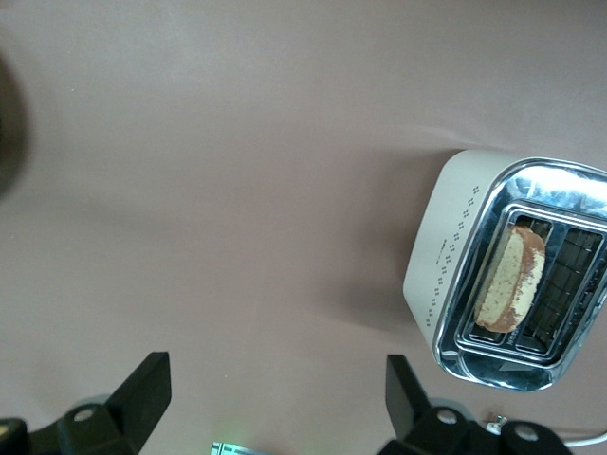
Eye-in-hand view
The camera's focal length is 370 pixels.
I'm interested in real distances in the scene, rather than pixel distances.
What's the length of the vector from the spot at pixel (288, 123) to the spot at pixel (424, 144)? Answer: 189 millimetres
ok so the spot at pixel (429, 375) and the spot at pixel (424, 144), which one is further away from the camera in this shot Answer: the spot at pixel (429, 375)
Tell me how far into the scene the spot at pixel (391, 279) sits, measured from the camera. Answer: 556 millimetres
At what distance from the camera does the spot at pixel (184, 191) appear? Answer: 532 millimetres
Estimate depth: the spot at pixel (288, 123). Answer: 503 millimetres
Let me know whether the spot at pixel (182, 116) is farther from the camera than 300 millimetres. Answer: yep
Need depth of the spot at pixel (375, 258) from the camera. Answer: 549 millimetres
